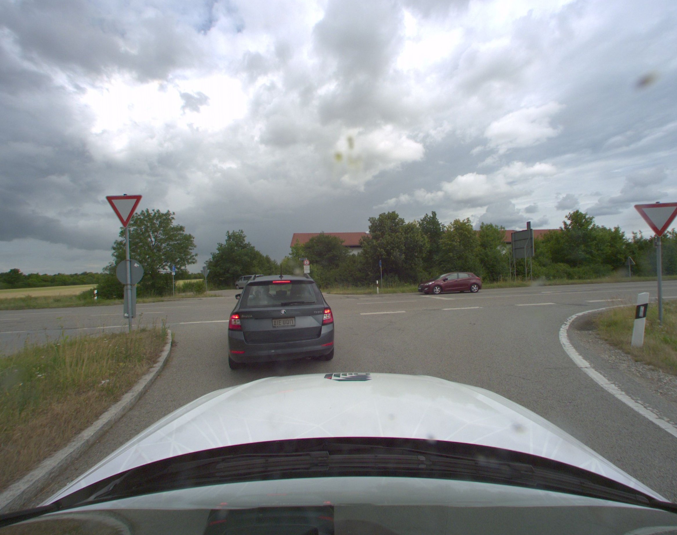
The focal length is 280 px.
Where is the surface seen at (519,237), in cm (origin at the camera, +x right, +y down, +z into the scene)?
(1655, -274, 2533)

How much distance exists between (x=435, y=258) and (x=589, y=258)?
17.7 meters

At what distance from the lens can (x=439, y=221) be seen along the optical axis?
39511mm

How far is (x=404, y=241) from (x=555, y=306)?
19461 millimetres

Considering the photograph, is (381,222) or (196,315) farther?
(381,222)

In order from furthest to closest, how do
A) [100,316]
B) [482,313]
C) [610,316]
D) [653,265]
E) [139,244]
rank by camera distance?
1. [653,265]
2. [139,244]
3. [100,316]
4. [482,313]
5. [610,316]

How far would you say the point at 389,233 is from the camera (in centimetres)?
3039

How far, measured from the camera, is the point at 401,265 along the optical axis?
2996 cm

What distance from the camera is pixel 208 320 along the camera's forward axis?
9625 millimetres

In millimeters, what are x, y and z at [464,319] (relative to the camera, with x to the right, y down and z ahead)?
(3574, 1460, 7894)

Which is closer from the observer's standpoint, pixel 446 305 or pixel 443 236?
pixel 446 305

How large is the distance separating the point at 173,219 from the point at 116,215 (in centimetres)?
2583

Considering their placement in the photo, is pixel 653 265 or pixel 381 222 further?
pixel 653 265

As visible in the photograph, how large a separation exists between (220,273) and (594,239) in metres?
49.3

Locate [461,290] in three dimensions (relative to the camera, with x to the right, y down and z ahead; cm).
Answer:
(818, 153, 1848)

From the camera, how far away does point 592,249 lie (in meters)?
32.0

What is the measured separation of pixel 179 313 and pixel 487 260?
29836mm

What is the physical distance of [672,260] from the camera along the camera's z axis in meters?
32.5

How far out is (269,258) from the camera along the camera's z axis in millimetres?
76383

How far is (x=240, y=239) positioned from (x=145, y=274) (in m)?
17.1

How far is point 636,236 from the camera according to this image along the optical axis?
37.4 metres

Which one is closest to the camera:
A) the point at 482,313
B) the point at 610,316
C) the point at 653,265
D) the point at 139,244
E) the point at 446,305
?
the point at 610,316

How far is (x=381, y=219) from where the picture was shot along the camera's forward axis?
3010 centimetres
